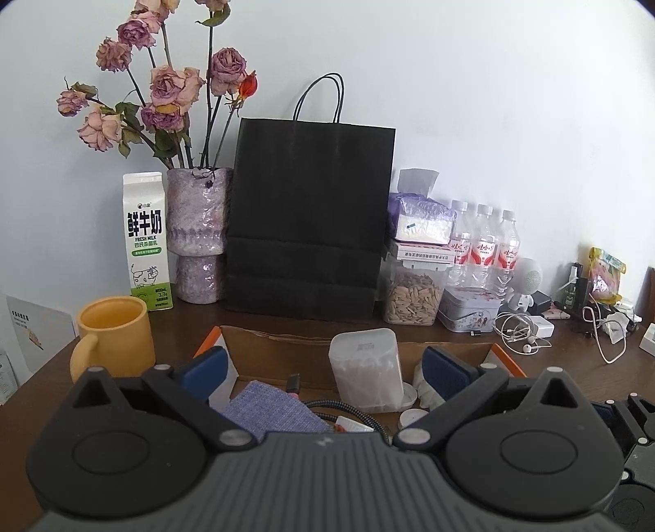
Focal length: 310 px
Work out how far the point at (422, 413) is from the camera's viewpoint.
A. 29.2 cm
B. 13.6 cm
A
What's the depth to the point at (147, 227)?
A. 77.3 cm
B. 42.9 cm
B
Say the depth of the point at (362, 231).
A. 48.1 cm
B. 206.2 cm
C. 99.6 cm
A
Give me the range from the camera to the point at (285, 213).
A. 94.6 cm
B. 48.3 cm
B
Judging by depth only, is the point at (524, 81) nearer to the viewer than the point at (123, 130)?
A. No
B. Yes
A
